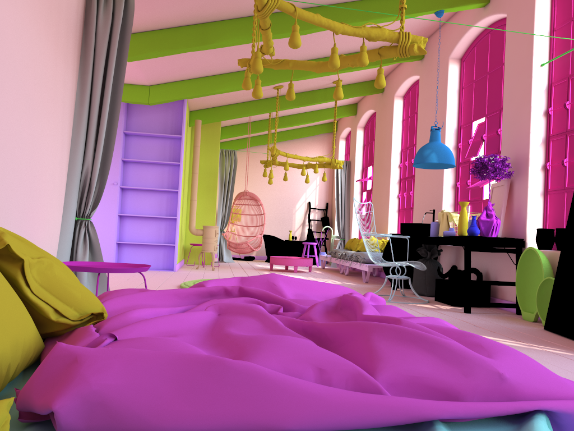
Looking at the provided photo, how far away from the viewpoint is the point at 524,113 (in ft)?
18.1

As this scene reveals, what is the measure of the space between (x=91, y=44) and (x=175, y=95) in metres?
3.84

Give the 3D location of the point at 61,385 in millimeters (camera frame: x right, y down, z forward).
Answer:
(-476, 348, 1051)

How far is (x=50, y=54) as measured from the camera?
131 inches

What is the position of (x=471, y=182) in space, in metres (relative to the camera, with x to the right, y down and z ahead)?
(2.59, -0.55, 6.98)

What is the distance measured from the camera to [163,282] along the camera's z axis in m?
6.77

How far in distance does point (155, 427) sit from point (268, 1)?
131 inches

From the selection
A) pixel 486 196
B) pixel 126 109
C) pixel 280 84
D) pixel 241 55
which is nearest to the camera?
pixel 241 55

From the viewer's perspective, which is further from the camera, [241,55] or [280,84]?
[280,84]

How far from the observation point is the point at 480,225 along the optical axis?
5503 millimetres

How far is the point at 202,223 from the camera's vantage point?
10768 millimetres

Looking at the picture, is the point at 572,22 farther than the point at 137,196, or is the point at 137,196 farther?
the point at 137,196

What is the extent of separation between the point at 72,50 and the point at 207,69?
392 cm

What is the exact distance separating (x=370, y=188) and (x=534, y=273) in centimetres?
744

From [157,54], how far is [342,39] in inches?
116

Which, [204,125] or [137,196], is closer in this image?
[137,196]

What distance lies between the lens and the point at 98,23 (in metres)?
4.03

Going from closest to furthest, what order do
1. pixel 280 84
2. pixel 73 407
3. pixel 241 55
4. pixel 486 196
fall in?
pixel 73 407, pixel 241 55, pixel 280 84, pixel 486 196

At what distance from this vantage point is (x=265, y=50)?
4479mm

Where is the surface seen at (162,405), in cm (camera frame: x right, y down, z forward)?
(-27, 40, 108)

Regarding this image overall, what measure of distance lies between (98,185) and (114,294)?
78.5 inches

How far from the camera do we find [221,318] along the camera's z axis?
1796 millimetres

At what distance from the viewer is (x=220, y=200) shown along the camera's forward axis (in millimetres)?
12116
